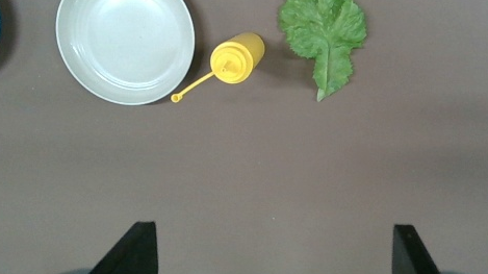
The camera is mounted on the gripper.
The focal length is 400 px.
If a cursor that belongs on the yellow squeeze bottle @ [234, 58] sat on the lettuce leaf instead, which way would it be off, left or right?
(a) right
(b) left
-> (a) right
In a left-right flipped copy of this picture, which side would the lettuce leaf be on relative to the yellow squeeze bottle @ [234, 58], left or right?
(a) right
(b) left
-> (b) left
